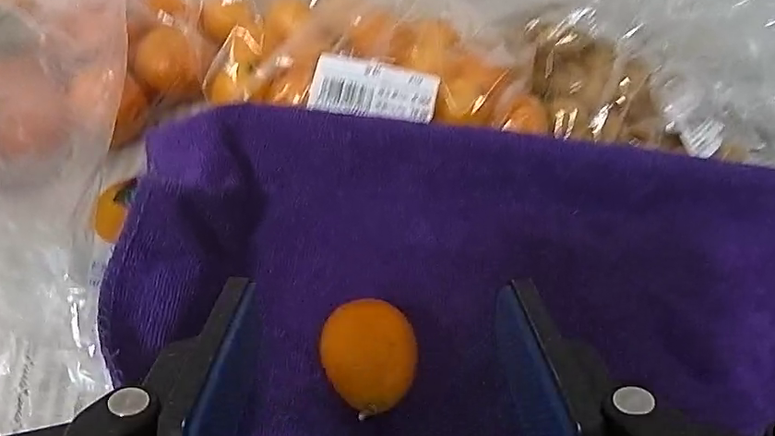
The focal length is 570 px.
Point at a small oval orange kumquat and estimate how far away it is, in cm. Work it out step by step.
Pixel: (369, 354)
Opposite edges: (325, 376), (415, 334)
Apparent span = sqrt((415 - 325)**2 + (376 - 334)**2) = 99 px
Actual span ~ 3.1 cm
Depth = focal length * actual span / apparent span = 570 * 3.1 / 99 = 17.8 cm
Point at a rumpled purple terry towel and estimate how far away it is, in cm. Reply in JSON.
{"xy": [482, 227], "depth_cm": 23.7}
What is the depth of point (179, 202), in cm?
17.9
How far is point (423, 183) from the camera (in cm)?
23.5
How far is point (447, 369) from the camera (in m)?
0.192
